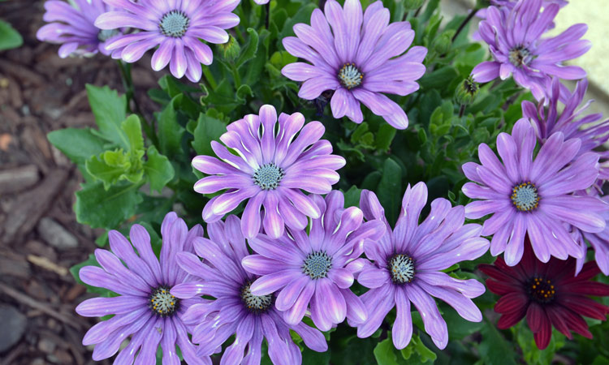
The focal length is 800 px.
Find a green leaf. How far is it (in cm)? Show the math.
Pixel: (106, 204)
Endpoints: (74, 210), (141, 198)
Size in the image = √((141 - 74)² + (210 - 198)²) = 68 px
Actual size ≈ 3.2 cm
Distance from the camera = focal length × actual size / size in the image = 800 × 3.2 / 68 = 37.6 cm
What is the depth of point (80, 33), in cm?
39.6
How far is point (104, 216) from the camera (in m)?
0.370
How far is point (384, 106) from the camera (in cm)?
33.0
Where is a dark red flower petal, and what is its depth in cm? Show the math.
Pixel: (503, 287)
Endpoints: (486, 285), (523, 289)
Size in the image = √((523 - 486)² + (289 - 285)²) = 37 px
Actual size ≈ 1.6 cm
Distance from the camera = focal length × actual size / size in the image = 800 × 1.6 / 37 = 34.6 cm
